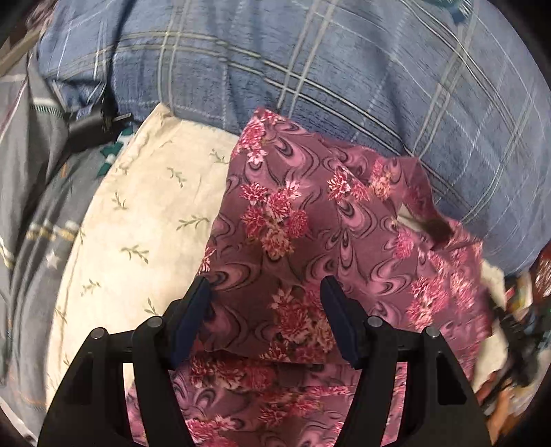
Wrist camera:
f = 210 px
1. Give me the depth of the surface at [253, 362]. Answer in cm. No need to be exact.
12 cm
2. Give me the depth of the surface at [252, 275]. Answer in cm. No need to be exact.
13 cm
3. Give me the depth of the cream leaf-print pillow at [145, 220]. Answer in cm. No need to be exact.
15 cm
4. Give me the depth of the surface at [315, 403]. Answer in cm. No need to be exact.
11 cm
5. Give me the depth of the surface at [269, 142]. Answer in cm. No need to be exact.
16 cm
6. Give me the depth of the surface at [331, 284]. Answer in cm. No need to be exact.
10 cm
